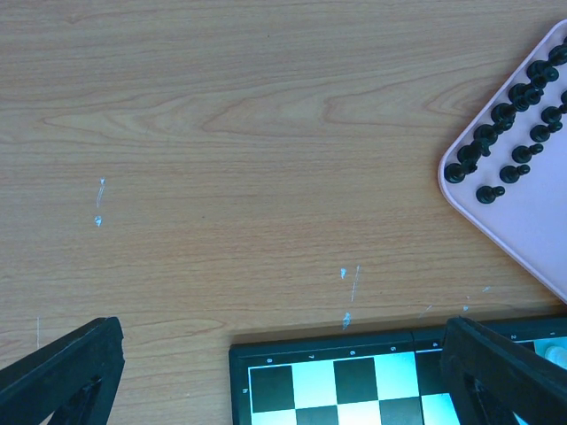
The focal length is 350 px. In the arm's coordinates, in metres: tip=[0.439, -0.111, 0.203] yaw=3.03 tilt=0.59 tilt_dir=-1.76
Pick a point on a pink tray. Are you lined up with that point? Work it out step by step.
Pink tray: pixel (524, 220)
Going straight down, the gripper lands at: (270, 292)
Gap right in the picture: about 0.217 m
Gap up in the picture: about 0.058 m
Picture right, in the arm's axes = (cos(yaw), sin(yaw)) = (cos(3.03), sin(3.03)) = (-0.994, 0.111)
Picture up, in the arm's axes = (-sin(yaw), cos(yaw)) = (-0.111, -0.994)
Move = gap right * picture right + gap up * picture up = 0.217 * (-0.994, 0.111) + 0.058 * (-0.111, -0.994) = (-0.222, -0.034) m
Target = tip + move = (0.439, -0.111) + (-0.222, -0.034) = (0.217, -0.145) m
Distance to move = sqrt((-0.222)^2 + (-0.034)^2) = 0.225 m
Lined up (within 0.02 m)? 0.225 >= 0.02, so no
